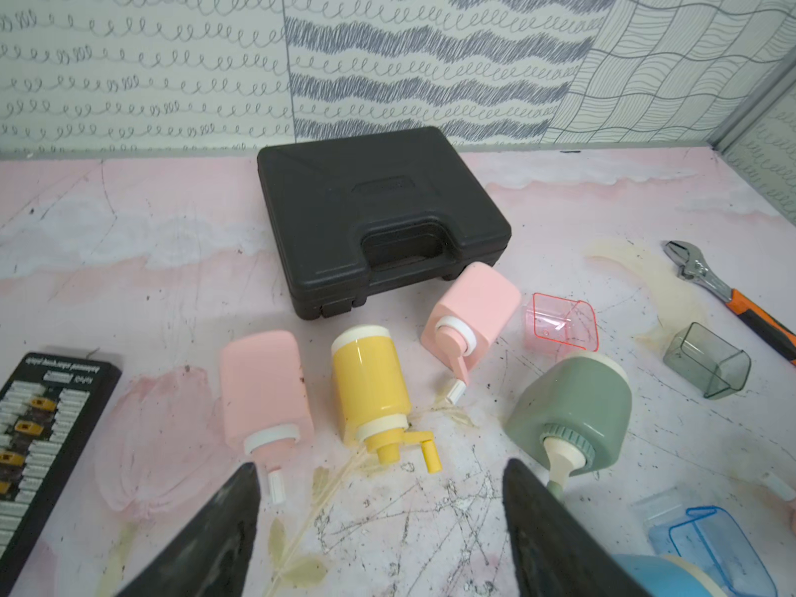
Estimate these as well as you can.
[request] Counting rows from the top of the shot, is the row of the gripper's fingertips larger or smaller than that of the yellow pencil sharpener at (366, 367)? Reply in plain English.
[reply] The row number is larger for the gripper's fingertips.
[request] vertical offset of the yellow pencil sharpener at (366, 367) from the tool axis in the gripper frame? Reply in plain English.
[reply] For the arm to point straight at the yellow pencil sharpener at (366, 367), its up/down shift in the gripper's frame is 59 millimeters down.
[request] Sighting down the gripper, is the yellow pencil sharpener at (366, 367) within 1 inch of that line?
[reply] nope
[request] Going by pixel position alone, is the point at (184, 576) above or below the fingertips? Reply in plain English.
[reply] In the picture, the point at (184, 576) is below the fingertips.
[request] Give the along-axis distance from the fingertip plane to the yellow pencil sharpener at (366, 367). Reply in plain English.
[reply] Moving straight along its axis, the tool tip reaches the level of the yellow pencil sharpener at (366, 367) after 118 millimeters.
